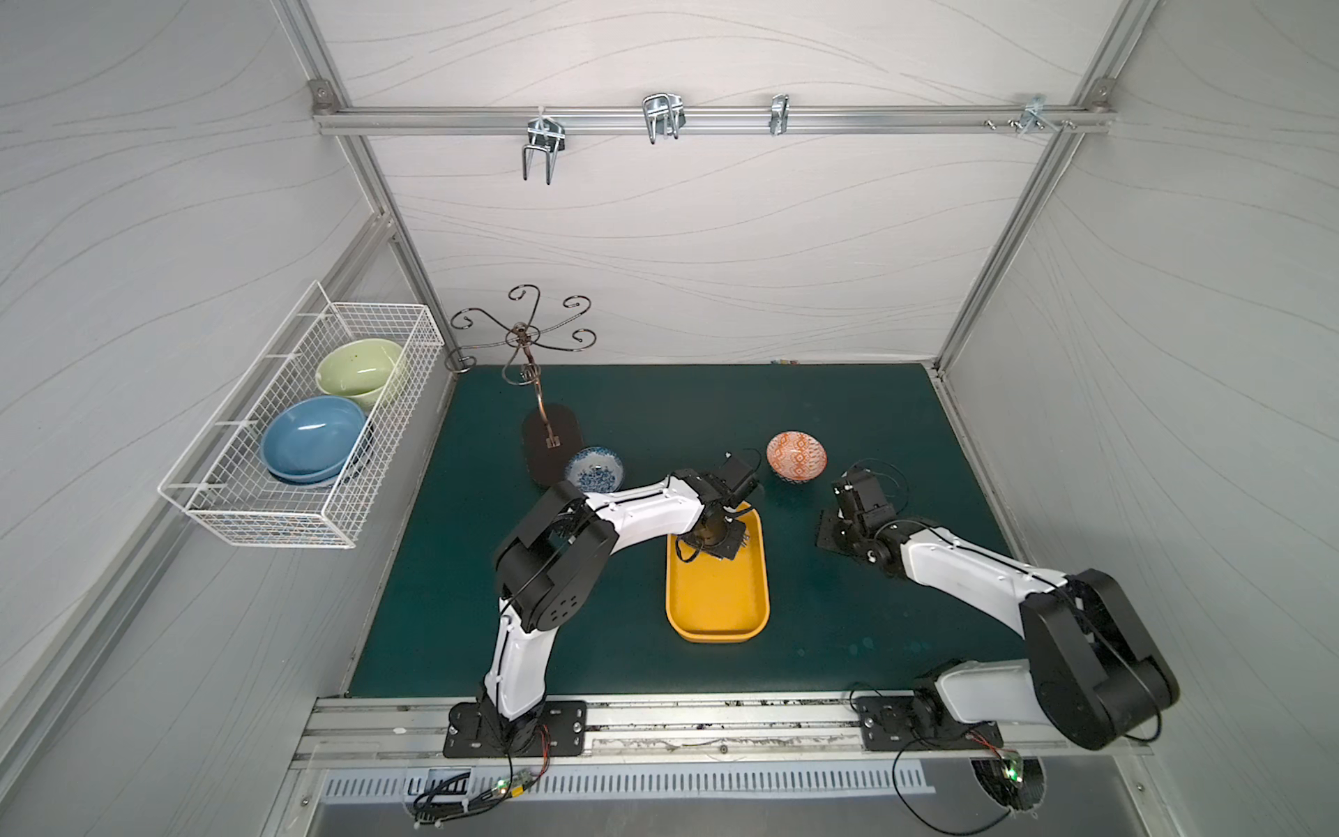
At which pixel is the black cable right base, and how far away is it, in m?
(904, 740), 0.740 m
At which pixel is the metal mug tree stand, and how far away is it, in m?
(524, 337), 0.839 m
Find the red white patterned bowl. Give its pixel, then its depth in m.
(796, 455), 1.058 m
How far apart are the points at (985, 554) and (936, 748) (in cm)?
36.5
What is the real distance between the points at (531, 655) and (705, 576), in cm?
39.2
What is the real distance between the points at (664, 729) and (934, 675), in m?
0.393
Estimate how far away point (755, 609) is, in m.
0.866
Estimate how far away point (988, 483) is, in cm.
108.5
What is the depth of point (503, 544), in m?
0.534
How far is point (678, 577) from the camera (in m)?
0.908
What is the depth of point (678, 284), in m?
1.111
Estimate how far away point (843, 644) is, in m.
0.831
